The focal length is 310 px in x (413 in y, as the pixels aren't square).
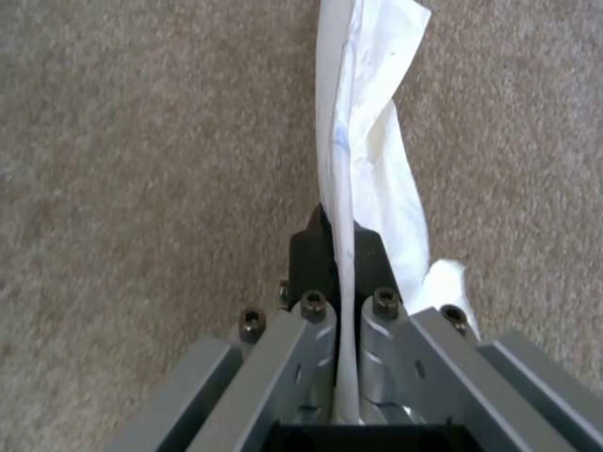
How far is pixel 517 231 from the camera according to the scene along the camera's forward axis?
17.1 centimetres

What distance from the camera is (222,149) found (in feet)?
0.531

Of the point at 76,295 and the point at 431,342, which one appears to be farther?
the point at 76,295

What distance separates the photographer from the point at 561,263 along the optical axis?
17.1 centimetres

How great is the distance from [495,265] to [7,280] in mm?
244

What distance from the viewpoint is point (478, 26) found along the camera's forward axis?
19.3cm

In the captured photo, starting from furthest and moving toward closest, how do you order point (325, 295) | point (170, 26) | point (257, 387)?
1. point (170, 26)
2. point (325, 295)
3. point (257, 387)

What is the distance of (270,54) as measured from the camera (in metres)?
0.174

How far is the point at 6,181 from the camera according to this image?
0.486ft

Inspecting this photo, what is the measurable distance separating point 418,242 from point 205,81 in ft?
0.432

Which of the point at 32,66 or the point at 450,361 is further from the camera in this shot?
the point at 32,66

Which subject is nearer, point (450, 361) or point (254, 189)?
point (450, 361)

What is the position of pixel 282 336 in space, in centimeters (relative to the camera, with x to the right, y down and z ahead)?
(-0.5, 2.1, 7.9)

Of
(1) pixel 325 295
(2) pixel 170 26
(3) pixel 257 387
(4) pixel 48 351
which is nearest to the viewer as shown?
(3) pixel 257 387

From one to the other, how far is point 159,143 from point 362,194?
0.107 metres

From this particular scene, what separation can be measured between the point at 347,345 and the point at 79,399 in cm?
12.5

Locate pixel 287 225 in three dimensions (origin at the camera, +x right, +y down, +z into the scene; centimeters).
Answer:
(-0.8, -0.1, 15.9)

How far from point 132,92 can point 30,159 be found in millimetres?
54

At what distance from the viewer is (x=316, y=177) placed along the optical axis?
6.48 inches

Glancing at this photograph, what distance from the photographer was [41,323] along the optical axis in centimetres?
14.0

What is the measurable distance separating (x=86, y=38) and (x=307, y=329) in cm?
17.4

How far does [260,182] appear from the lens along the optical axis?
161 mm

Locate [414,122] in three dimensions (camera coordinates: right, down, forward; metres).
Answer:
(0.064, -0.045, 0.177)
